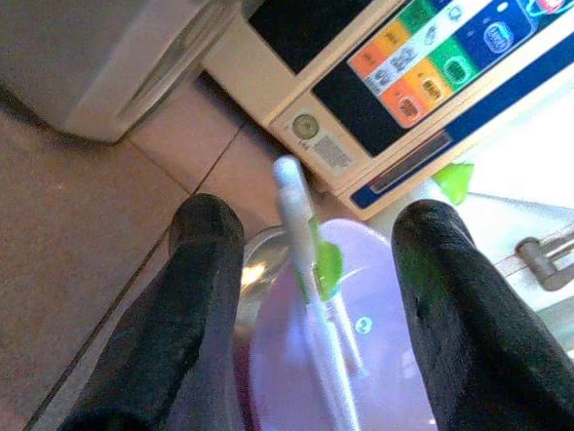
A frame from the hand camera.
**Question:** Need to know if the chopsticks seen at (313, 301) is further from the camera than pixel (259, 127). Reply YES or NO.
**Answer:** NO

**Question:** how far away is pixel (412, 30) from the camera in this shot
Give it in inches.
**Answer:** about 9.9 in

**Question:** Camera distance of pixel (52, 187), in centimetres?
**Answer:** about 15.8 cm

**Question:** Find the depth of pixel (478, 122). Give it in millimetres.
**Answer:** about 283 mm

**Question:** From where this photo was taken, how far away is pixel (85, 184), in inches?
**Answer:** about 6.8 in

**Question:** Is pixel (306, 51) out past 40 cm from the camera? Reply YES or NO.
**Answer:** NO

